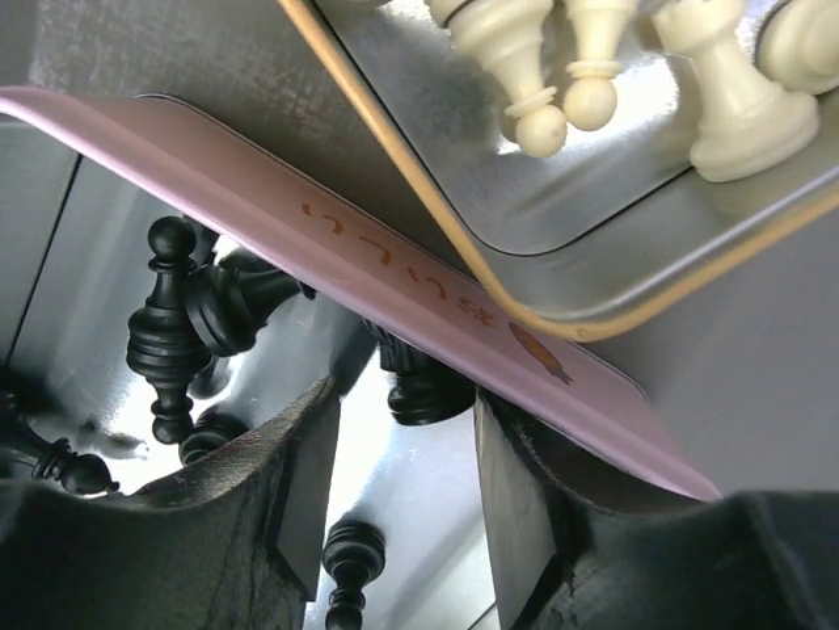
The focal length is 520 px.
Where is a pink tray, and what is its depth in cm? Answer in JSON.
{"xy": [167, 147], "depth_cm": 9.4}
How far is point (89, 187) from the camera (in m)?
0.135
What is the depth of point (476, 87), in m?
0.124
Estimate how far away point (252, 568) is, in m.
0.069
